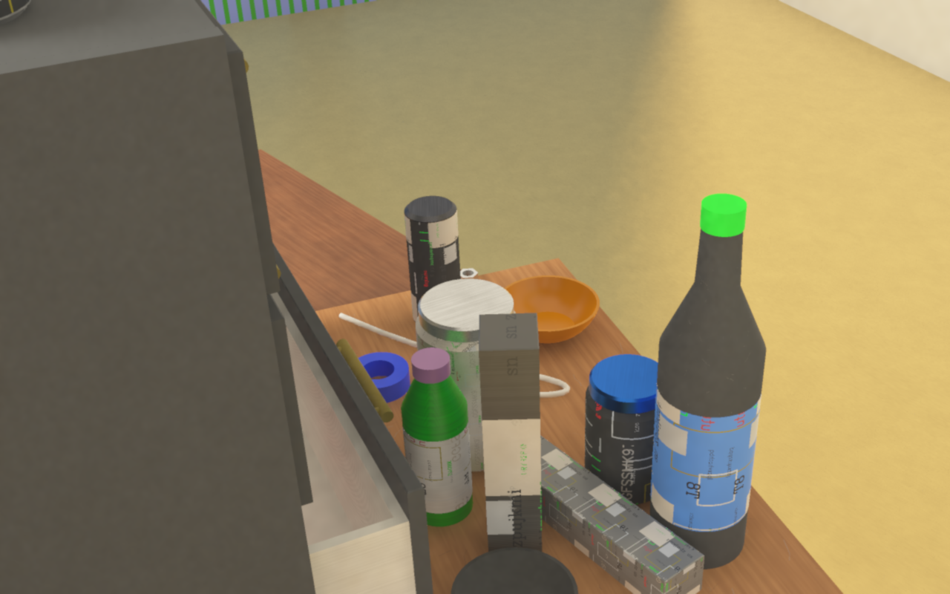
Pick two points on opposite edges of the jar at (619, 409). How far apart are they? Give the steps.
True span ≈ 11.1 cm
Endpoints: (615, 489), (623, 354)
Span in pixels = √((623 − 615)² + (489 − 354)²) = 135 px
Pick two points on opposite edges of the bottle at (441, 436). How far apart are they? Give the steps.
True span ≈ 5.2 cm
Endpoints: (403, 439), (469, 434)
Span in pixels = √((469 − 403)² + (439 − 434)²) = 66 px
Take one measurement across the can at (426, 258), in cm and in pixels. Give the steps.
True span ≈ 5.1 cm
Endpoints: (408, 260), (459, 255)
Span in pixels = √((459 − 408)² + (260 − 255)²) = 51 px
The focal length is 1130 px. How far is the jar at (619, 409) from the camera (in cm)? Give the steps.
Depth = focal length × true span ÷ span in pixels = 1130 × 11.1 ÷ 135 = 92.9 cm
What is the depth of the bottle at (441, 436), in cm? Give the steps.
Depth = focal length × true span ÷ span in pixels = 1130 × 5.2 ÷ 66 = 89.0 cm
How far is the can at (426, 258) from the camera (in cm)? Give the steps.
Depth = focal length × true span ÷ span in pixels = 1130 × 5.1 ÷ 51 = 113.0 cm
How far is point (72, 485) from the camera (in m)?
0.61
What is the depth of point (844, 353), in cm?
236.9
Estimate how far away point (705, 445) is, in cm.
81.9
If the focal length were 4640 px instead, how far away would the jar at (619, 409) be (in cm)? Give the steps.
Depth = focal length × true span ÷ span in pixels = 4640 × 11.1 ÷ 135 = 381.5 cm
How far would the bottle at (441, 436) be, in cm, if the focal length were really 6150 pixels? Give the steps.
Depth = focal length × true span ÷ span in pixels = 6150 × 5.2 ÷ 66 = 484.5 cm
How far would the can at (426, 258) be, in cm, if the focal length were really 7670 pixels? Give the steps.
Depth = focal length × true span ÷ span in pixels = 7670 × 5.1 ÷ 51 = 767.0 cm
